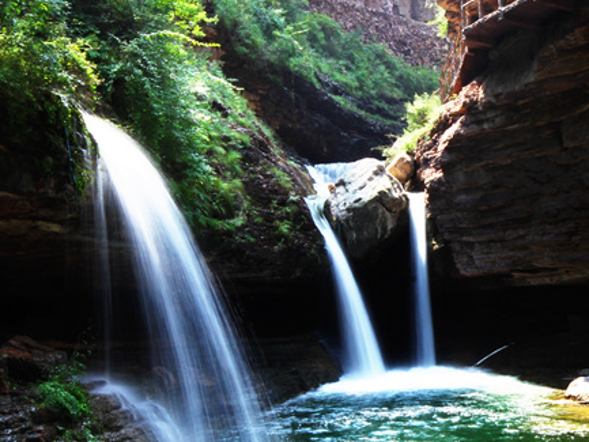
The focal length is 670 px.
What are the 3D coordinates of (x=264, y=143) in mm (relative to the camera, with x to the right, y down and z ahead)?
(-801, -2223, 20292)

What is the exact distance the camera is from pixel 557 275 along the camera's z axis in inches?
740

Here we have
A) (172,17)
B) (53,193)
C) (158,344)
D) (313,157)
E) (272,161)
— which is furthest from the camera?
(313,157)

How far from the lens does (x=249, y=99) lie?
90.7 feet

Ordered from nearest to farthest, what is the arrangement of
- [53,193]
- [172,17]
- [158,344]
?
[53,193], [158,344], [172,17]

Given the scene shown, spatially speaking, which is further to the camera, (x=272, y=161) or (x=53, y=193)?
(x=272, y=161)

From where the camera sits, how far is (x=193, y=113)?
15687mm

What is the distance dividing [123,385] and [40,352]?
148cm

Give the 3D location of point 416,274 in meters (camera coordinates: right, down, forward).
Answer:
(4.08, 1.76, 22.10)

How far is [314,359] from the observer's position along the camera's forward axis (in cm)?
1903

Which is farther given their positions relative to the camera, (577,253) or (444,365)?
(444,365)

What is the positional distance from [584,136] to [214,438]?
484 inches

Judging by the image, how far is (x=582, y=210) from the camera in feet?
58.0

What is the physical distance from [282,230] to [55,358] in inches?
340

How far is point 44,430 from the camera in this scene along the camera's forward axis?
7492 millimetres

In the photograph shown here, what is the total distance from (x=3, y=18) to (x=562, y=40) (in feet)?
40.6

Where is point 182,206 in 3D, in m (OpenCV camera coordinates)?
(-2.17, -0.27, 14.05)

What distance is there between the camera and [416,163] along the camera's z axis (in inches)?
924

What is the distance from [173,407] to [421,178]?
13.9 m

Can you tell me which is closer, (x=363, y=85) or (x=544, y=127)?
(x=544, y=127)

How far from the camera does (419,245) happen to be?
21.8 metres

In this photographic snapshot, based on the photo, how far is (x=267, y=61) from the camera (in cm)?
2845

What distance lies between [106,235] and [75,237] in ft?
1.59
